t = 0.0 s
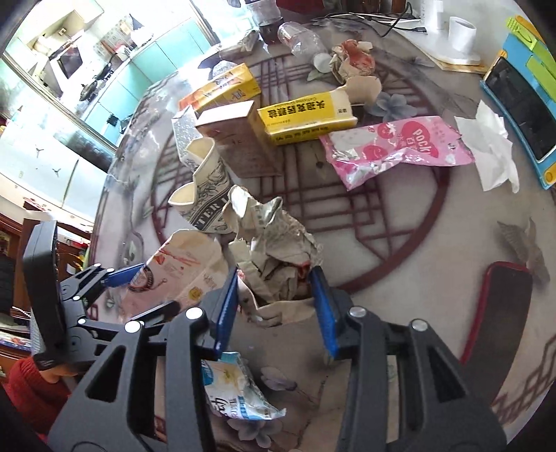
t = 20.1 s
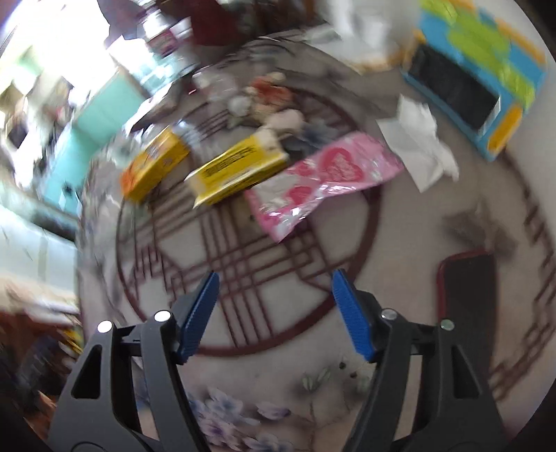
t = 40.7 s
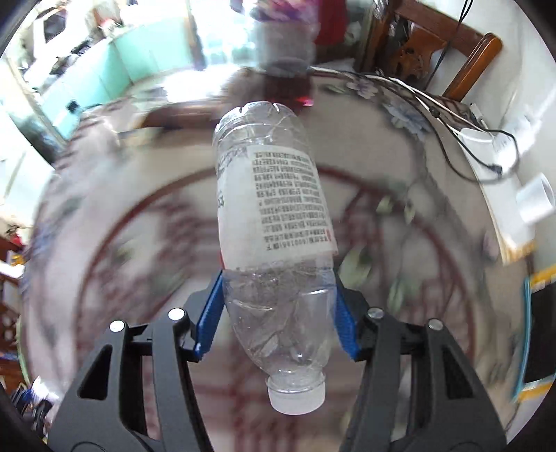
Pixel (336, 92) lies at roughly 10.6 in from the camera.
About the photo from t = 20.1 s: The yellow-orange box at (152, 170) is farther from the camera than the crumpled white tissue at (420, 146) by 3.9 in.
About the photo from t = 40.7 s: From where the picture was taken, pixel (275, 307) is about 3.3 in away.
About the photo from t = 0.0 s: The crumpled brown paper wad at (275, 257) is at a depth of 4.4 in.
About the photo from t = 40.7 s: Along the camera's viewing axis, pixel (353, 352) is 2.5 in out.
